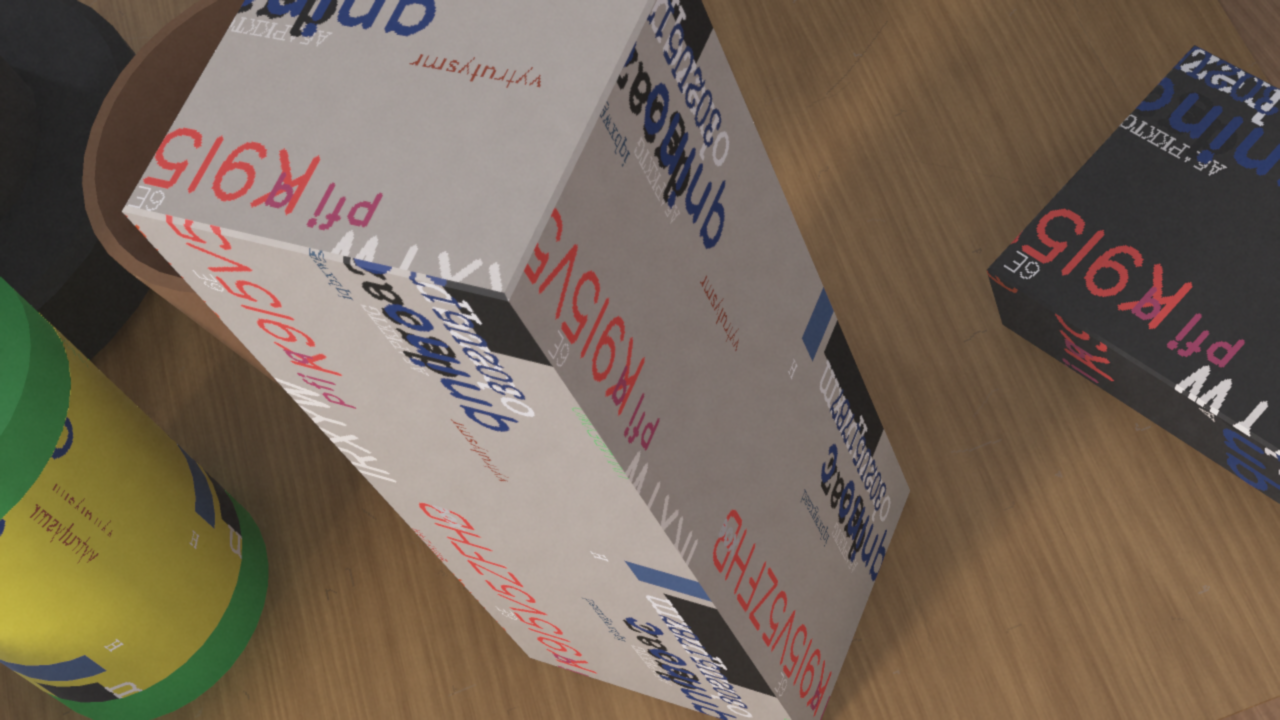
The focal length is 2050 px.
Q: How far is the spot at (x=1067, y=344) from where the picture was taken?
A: Roughly 46.7 cm from the viewpoint.
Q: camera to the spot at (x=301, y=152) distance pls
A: Close to 31.9 cm.
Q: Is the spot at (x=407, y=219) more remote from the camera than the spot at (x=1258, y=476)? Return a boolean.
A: False
